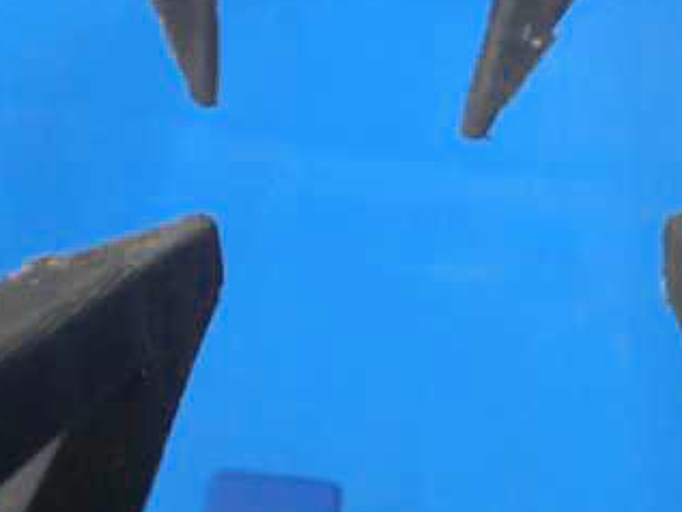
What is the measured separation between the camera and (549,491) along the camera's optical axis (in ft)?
1.577

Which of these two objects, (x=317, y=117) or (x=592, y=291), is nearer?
(x=592, y=291)

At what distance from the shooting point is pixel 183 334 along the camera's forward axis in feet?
0.486

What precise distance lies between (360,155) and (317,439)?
0.520 ft

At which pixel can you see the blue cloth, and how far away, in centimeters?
[429,186], 59.4 centimeters

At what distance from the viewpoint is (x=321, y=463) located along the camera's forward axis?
0.482 m

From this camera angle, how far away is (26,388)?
0.352 feet

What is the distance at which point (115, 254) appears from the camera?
135mm

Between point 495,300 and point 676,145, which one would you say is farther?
point 676,145

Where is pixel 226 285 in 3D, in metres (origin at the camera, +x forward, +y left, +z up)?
(0.541, 0.043, -0.011)

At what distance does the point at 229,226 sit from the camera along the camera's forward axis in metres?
0.566

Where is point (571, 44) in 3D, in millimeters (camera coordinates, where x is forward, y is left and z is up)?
(681, -113, 105)

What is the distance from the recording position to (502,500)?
477 mm

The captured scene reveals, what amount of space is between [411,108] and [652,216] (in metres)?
0.120

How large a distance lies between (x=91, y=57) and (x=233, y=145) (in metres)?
0.088

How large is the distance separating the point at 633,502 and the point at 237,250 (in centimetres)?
18.2

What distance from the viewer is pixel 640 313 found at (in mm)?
549
